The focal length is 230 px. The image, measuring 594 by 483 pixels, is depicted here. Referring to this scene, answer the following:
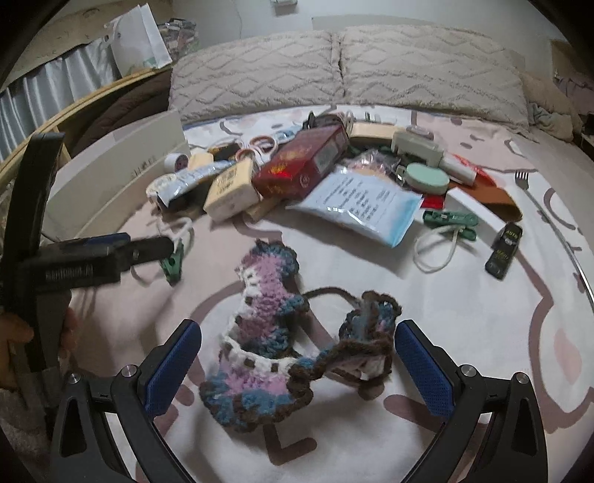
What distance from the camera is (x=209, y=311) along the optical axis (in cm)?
14.6

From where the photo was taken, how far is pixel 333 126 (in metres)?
0.196

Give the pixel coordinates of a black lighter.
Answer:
(505,249)

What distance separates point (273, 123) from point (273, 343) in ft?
1.458

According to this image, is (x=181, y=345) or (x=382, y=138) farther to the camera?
(x=382, y=138)

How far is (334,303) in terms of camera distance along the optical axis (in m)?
0.139

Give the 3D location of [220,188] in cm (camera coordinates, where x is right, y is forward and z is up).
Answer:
(-7.7, 20.9, 6.6)

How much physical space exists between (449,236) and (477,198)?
7.2cm

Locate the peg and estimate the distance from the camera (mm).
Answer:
[173,266], 173 mm

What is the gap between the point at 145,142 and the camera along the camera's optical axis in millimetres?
279

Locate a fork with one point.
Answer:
[524, 178]

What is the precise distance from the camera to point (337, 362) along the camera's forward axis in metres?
0.079

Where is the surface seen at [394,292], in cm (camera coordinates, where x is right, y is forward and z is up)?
(6.1, 13.7, -2.4)

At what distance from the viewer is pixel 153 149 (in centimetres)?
30.0

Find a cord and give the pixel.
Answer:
(454, 241)

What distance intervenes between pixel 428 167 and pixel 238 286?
0.222 m

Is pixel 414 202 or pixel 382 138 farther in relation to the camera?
pixel 382 138

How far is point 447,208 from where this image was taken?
18.3 cm

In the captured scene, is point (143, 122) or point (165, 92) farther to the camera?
point (165, 92)

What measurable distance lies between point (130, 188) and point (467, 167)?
459mm

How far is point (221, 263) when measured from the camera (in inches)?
7.04
